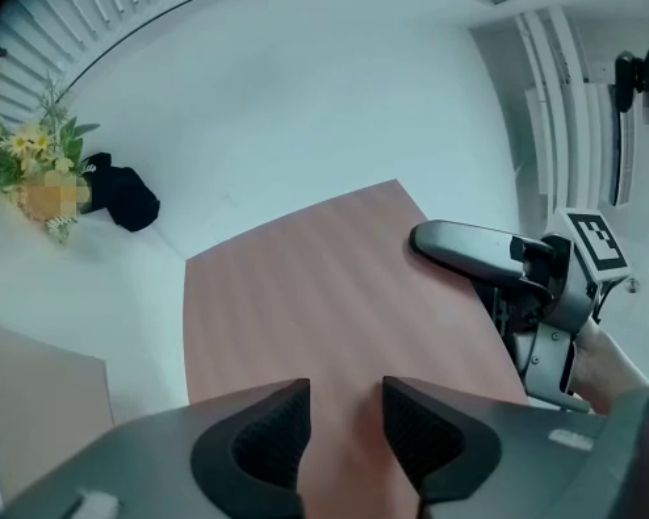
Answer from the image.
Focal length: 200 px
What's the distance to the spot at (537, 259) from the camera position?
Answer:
About 9.1 cm
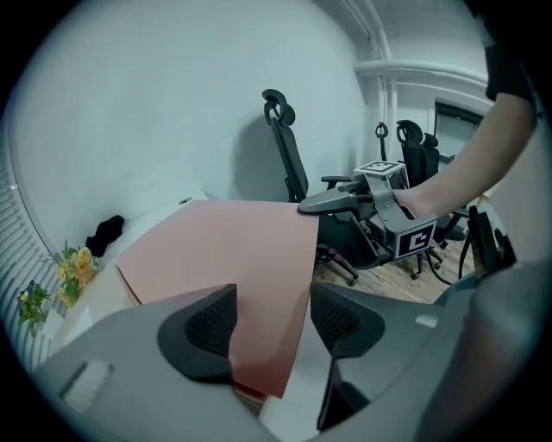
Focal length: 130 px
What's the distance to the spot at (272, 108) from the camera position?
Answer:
About 55.1 cm
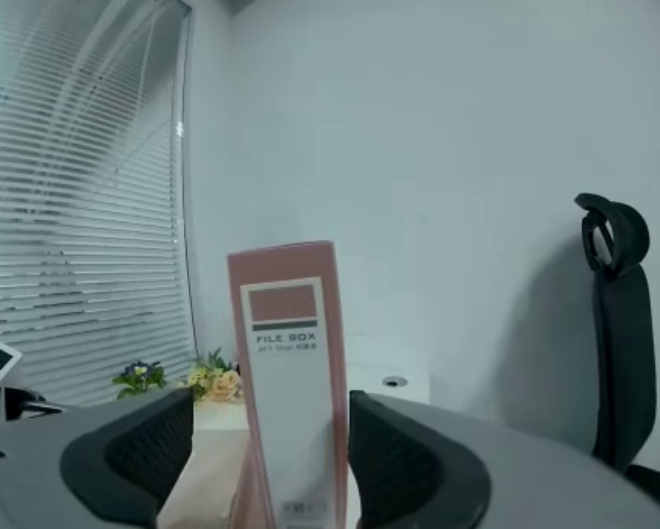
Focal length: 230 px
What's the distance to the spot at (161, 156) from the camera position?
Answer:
About 59.1 cm
